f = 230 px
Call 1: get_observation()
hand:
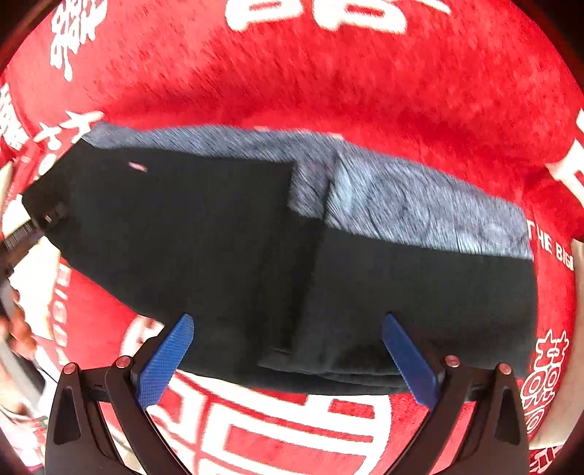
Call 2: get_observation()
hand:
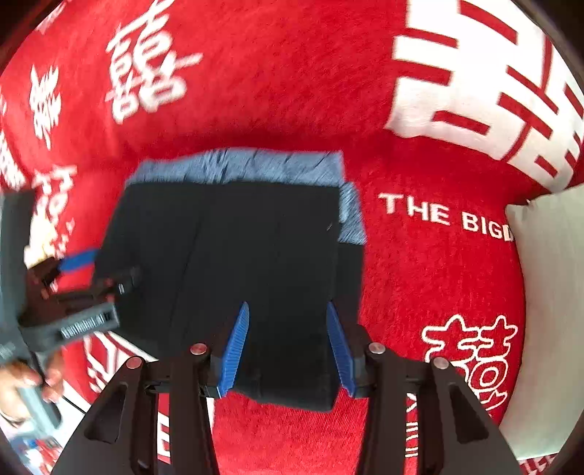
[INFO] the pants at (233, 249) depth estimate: 6.7 in.
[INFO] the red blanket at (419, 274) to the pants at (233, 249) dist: 7.5 in.
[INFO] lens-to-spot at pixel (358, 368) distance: 2.7 in.
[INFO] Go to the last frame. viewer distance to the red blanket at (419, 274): 8.3 in.
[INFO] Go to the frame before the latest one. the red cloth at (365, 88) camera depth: 6.2 in.
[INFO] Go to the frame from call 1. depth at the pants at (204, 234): 6.9 in.
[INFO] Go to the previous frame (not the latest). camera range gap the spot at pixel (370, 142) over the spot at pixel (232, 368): 2.4 in.
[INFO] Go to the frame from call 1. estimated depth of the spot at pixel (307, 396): 5.9 in.
